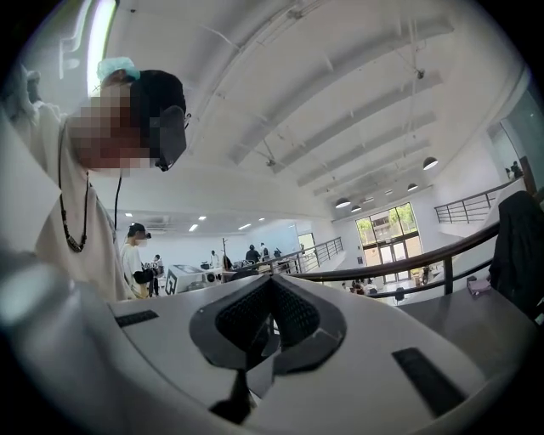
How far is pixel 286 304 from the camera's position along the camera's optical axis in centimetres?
8.9

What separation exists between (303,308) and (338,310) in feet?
0.075

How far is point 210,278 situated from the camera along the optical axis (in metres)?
0.233

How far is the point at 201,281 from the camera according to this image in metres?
0.217

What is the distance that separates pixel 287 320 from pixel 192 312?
0.224ft

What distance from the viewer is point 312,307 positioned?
0.220 ft

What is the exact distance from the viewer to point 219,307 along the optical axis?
0.216ft

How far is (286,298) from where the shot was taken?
90mm

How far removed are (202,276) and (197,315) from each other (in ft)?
0.672

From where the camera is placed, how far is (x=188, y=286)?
0.628 ft

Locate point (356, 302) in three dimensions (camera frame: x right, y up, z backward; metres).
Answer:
(0.050, -0.052, -0.061)

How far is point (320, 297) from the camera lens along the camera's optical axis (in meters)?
0.073

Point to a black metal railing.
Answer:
[408,258]

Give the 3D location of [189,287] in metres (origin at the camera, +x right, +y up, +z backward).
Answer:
(-0.151, -0.129, -0.192)

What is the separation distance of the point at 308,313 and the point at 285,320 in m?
0.031
